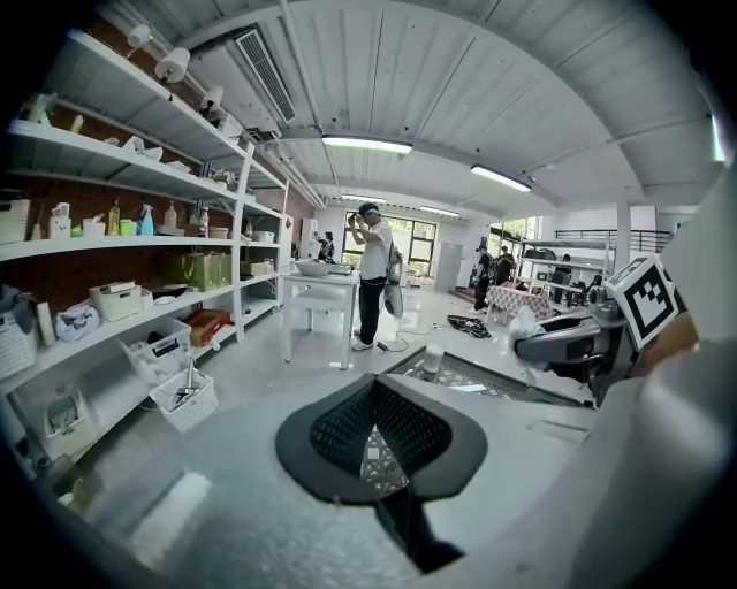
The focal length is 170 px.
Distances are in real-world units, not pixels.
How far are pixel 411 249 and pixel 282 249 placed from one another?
3732mm

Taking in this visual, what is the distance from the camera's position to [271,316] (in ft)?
7.402

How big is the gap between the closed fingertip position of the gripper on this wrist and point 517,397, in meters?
0.599

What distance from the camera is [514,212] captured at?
3817 mm

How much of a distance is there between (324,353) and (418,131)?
312.2 cm

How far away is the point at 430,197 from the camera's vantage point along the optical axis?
4.036 meters

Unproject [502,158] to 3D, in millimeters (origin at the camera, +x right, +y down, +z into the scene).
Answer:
(2091, -2077, 1936)

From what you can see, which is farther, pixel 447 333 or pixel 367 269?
pixel 447 333

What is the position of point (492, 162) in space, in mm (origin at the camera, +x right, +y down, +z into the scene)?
(2046, -2126, 2156)

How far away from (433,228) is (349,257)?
106.53 inches

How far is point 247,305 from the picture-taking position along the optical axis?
2.025 metres

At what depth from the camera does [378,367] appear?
1.535m

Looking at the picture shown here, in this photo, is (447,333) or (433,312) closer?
(447,333)

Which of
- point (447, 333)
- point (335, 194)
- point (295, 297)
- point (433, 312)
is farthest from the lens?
point (335, 194)

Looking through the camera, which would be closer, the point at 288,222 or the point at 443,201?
the point at 288,222

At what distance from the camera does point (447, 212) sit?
4.344 meters

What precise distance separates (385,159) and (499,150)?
6.452 feet

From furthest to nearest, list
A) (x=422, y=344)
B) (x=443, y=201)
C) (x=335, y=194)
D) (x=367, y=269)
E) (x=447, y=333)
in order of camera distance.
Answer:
(x=335, y=194)
(x=443, y=201)
(x=447, y=333)
(x=422, y=344)
(x=367, y=269)

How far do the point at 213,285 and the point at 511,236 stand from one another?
25.332 feet

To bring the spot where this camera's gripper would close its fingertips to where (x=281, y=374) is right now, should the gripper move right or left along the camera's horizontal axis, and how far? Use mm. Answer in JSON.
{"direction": "left", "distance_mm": 726}

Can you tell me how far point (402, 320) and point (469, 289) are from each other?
405.3 centimetres

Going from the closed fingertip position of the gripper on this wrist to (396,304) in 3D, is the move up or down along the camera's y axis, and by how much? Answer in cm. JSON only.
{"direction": "down", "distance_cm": 10.5}

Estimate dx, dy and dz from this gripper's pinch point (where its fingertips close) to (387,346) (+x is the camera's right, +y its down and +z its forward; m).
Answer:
(0.194, 0.607, 1.820)

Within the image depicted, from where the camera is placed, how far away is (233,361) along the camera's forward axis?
122.7cm

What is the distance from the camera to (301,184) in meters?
3.515

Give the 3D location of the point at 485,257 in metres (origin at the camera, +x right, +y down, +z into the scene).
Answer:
(2.464, -0.694, 3.282)

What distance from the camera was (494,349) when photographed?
2007 millimetres
